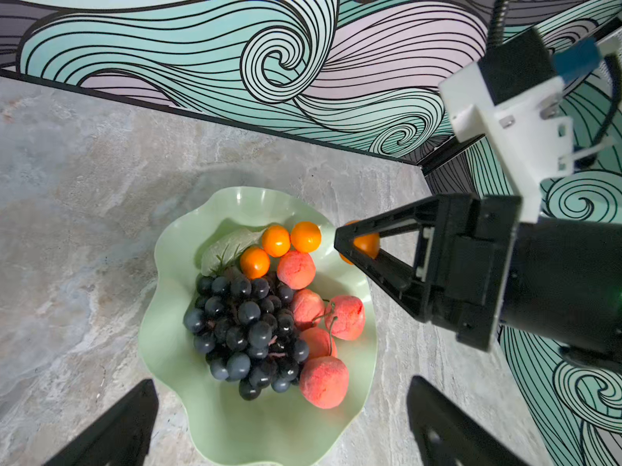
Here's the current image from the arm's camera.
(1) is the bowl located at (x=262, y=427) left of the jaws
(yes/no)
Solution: yes
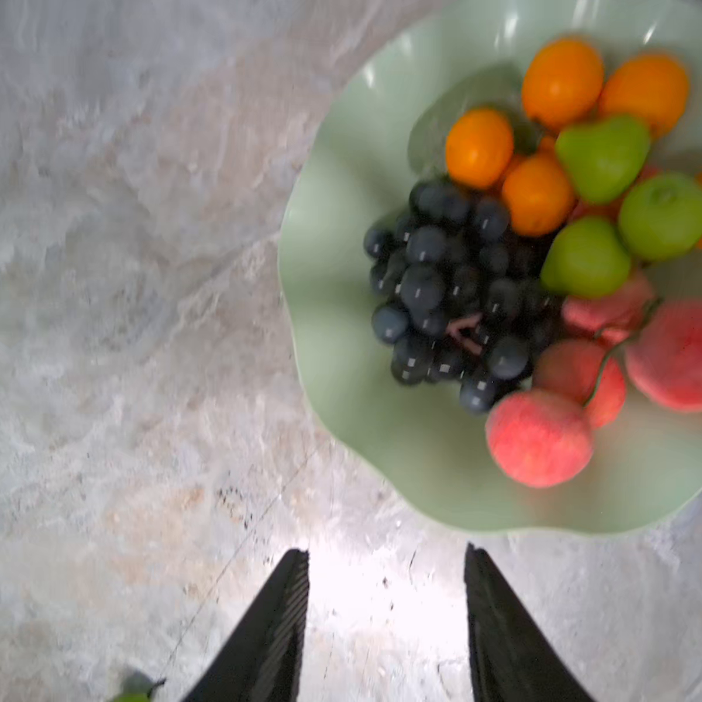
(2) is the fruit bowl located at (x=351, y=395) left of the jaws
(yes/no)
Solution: yes
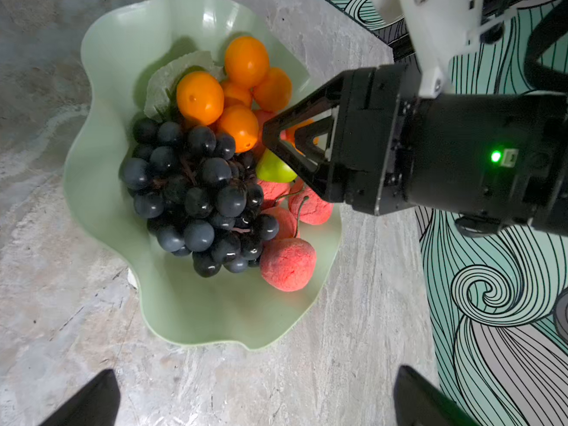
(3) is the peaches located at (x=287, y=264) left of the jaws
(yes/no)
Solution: no
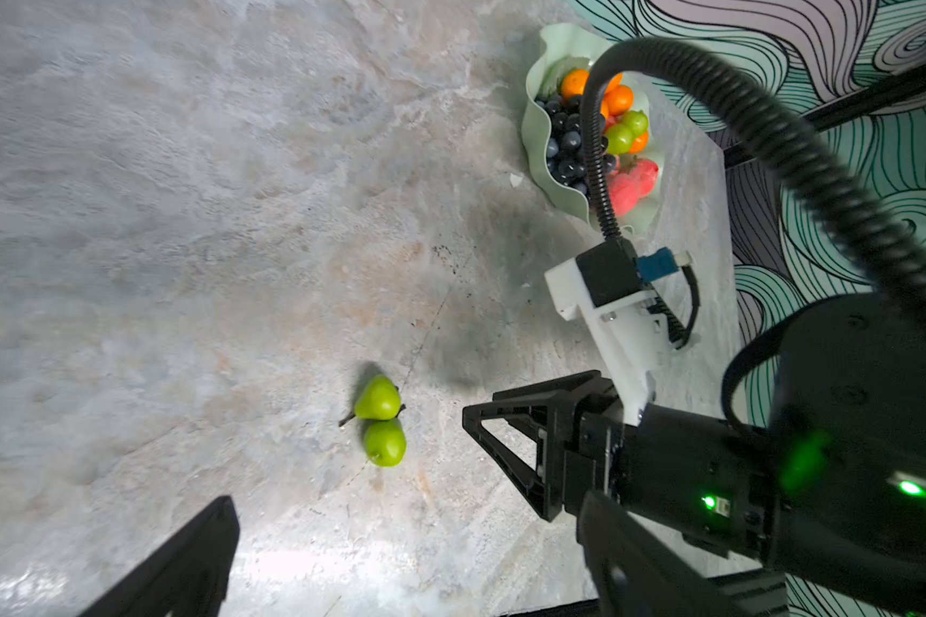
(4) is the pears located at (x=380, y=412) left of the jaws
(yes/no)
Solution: yes
